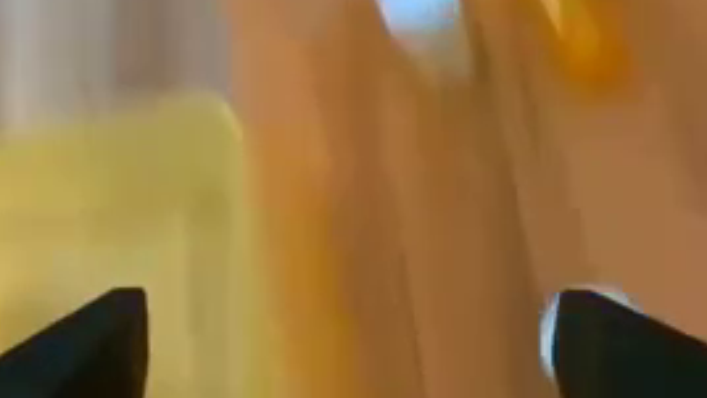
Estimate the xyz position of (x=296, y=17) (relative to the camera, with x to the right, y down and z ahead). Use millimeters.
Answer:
(-23, -73, 340)

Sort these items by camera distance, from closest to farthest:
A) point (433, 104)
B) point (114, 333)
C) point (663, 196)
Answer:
point (114, 333)
point (663, 196)
point (433, 104)

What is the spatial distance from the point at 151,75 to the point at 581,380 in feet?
1.03

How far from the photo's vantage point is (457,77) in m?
0.33

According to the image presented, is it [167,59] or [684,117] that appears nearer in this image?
[684,117]

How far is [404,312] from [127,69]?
0.569 ft

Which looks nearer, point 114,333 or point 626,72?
point 114,333

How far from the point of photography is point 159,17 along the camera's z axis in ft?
1.28

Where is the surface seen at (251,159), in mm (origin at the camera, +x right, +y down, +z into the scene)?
(-34, -13, 283)

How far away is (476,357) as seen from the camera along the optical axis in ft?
0.99

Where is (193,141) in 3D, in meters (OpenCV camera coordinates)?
(-0.069, -0.025, 0.363)

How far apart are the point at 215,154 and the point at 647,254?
0.571ft

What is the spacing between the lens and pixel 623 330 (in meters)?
0.09

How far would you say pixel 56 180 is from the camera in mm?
376

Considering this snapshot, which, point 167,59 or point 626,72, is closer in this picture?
point 626,72

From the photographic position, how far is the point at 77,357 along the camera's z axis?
81 mm

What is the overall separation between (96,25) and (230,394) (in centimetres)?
19.0

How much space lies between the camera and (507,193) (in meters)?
0.32

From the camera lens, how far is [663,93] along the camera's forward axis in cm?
31.3

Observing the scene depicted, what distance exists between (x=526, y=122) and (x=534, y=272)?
0.187ft

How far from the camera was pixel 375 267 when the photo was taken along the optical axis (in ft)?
1.06

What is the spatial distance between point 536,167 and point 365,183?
6.4cm

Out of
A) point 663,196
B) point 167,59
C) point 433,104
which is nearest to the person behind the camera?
point 663,196
